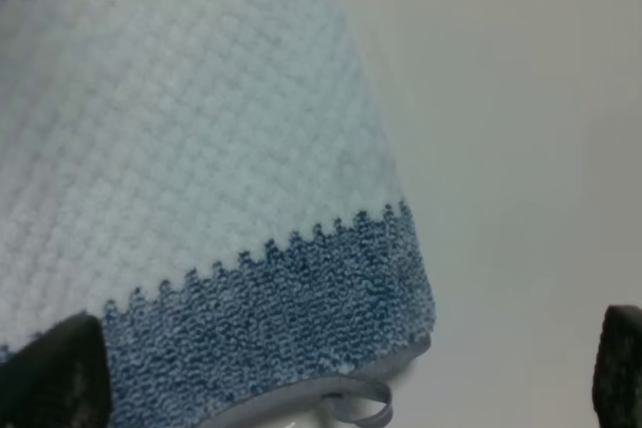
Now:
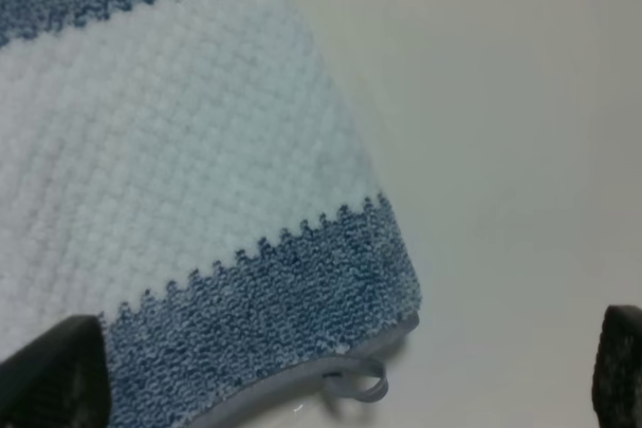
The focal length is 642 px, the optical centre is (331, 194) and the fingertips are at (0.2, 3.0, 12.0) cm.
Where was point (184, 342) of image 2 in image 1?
[174, 350]
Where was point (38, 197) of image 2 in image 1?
[24, 174]
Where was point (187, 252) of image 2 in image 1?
[186, 249]
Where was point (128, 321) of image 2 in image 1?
[113, 322]
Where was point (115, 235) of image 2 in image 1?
[107, 223]
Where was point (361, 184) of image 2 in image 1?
[382, 189]
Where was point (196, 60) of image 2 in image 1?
[214, 34]
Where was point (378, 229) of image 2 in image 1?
[396, 240]
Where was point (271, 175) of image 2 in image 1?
[286, 171]
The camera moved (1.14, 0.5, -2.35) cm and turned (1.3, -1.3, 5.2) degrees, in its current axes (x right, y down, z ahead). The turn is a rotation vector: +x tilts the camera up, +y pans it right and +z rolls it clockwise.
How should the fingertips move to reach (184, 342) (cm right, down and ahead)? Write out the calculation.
Match in image 1: (174, 350)
Lens distortion: small
Without the rotation = (174, 350) rotated by (-1.3, 1.3, -5.2) degrees = (204, 378)
Shift in y = 378 - 342 = 36 px
Pixels from centre = 378 - 194 = 184 px
Depth = (focal length * move down - pixels from centre * move ahead) / shift = (642 * 0.5 - 184 * (-2.35)) / 36 = (321 - (-432.4)) / 36 = 753.4 / 36 = 20.9 cm
Right of the camera = (x - centre x) * depth / focal length = (184 - 331) * 20.9 / 642 = -4.8 cm
Down from the camera = (y - centre y) * depth / focal length = (342 - 194) * 20.9 / 642 = 4.8 cm
From the fingertips = (right, down, depth) - fingertips = (-4.8, 4.8, 20.9) - (0.2, 3.0, 12.0) = (-5.0, 1.8, 8.9) cm
Between the fingers? no
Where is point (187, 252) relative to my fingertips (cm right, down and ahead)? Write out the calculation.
Match in image 1: (186, 249)
Lens distortion: small
Without the rotation = (186, 249) rotated by (-1.3, 1.3, -5.2) degrees = (207, 276)
Shift in y = 276 - 252 = 24 px
Pixels from centre = 276 - 194 = 82 px
Depth = (focal length * move down - pixels from centre * move ahead) / shift = (642 * 0.5 - 82 * (-2.35)) / 24 = (321 - (-192.7)) / 24 = 513.7 / 24 = 21.4 cm
Right of the camera = (x - centre x) * depth / focal length = (187 - 331) * 21.4 / 642 = -4.8 cm
Down from the camera = (y - centre y) * depth / focal length = (252 - 194) * 21.4 / 642 = 1.9 cm
From the fingertips = (right, down, depth) - fingertips = (-4.8, 1.9, 21.4) - (0.2, 3.0, 12.0) = (-5.0, -1.1, 9.4) cm
Between the fingers? no
